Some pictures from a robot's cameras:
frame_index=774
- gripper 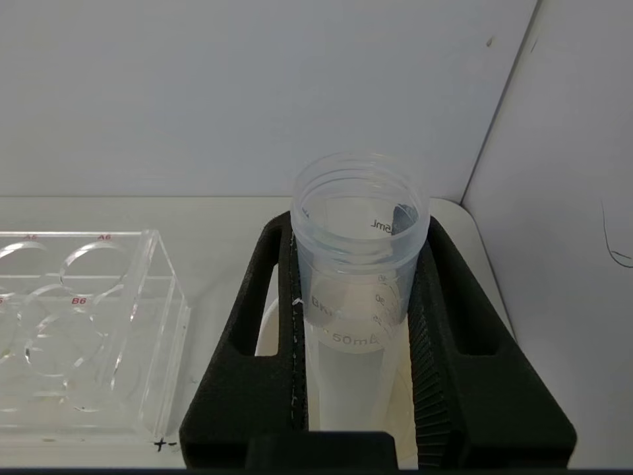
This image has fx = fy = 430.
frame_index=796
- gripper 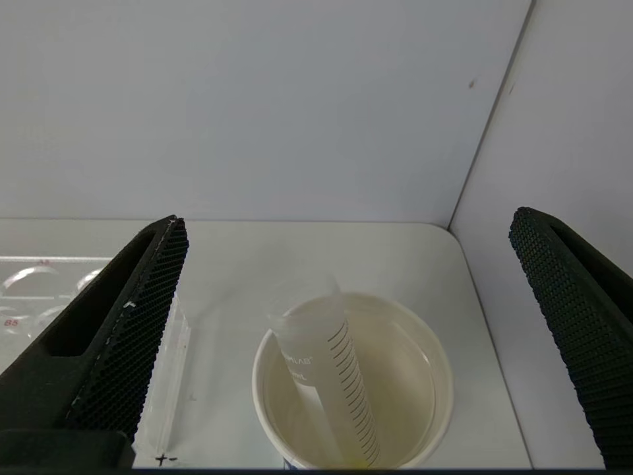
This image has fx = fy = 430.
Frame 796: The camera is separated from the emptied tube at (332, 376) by 17.6 cm.
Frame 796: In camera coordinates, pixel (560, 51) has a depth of 20.4 cm.
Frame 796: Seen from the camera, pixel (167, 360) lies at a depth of 25.1 cm.
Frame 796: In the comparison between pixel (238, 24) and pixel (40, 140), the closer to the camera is pixel (238, 24).
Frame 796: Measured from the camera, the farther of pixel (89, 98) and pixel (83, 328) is pixel (89, 98).
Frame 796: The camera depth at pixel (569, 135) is 19.7 cm.
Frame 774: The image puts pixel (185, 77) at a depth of 25.7 cm.
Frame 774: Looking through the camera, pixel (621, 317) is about 16.6 cm away.
